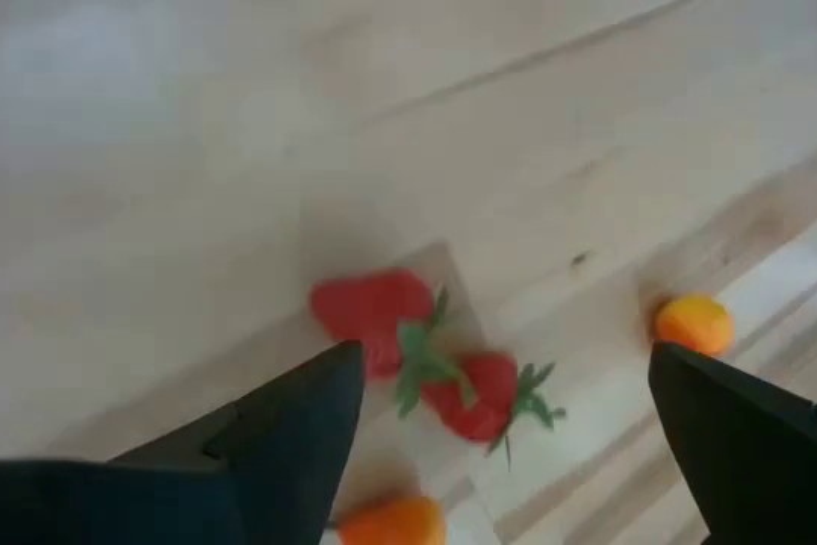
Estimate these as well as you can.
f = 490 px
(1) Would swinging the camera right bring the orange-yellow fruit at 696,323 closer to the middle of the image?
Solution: yes
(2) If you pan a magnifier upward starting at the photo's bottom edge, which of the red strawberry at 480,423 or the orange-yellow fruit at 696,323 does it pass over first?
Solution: the red strawberry
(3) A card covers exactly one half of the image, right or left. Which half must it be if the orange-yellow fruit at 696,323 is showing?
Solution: left
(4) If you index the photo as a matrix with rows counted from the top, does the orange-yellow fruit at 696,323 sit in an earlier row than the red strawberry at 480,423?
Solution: yes
